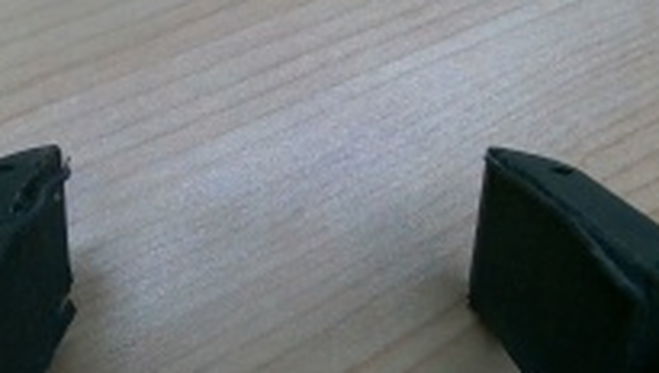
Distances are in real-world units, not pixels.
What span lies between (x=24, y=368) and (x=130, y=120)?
0.06 m

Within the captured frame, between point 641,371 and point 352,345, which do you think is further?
point 352,345

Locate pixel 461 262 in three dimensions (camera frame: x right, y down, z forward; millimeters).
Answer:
(20, 12, 115)

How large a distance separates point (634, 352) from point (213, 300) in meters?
0.06

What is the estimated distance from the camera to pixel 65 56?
12.1cm

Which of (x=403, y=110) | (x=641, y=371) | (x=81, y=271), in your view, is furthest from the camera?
(x=403, y=110)

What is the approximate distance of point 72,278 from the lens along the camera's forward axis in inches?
3.99

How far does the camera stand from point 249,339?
0.10 metres

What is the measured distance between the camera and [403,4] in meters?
0.14

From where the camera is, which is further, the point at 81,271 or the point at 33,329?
the point at 81,271

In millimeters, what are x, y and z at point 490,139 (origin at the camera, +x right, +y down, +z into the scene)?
(27, -8, 126)

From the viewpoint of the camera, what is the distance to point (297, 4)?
0.442ft

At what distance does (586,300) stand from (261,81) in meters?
0.07

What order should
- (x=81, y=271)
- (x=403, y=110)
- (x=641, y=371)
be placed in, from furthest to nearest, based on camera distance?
(x=403, y=110) → (x=81, y=271) → (x=641, y=371)

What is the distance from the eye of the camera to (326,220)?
0.11 m

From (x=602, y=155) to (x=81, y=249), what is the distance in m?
0.09

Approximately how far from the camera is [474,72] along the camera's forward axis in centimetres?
13.3

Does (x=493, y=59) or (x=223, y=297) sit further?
(x=493, y=59)

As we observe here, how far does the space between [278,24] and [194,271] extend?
5.2 centimetres

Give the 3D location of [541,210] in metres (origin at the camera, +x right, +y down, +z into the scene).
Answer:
(0.023, 0.003, 0.083)

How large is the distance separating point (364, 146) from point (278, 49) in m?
0.03

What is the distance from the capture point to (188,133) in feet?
0.39

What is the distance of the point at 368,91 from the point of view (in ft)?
0.42
